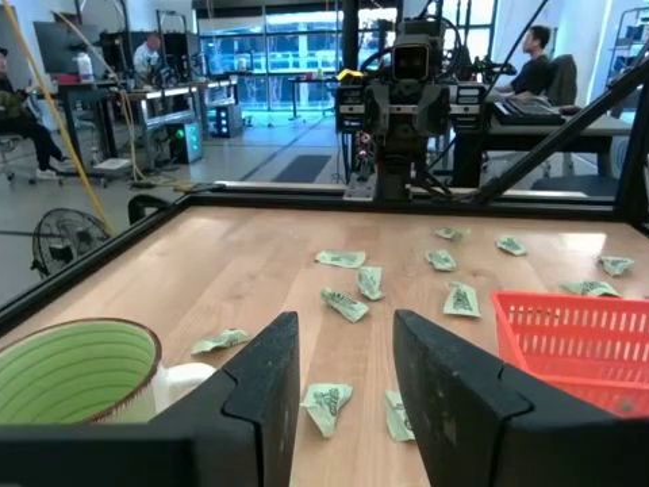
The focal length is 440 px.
Query: The sachets at pixel x=327, y=406 is how far from the camera?
Result: 314 millimetres
Query: How far back from the lens is the spot at pixel x=513, y=226?
Result: 688 millimetres
Query: Is the gap between the camera and the spot at pixel x=373, y=467 smaller than 100 millimetres? Return a boolean.
Result: false
Query: From this vantage point, how far off is the spot at pixel x=61, y=80?
Result: 3903 millimetres
Query: Tell me the distance from the viewpoint to the spot at pixel x=96, y=161.
Result: 4268 millimetres
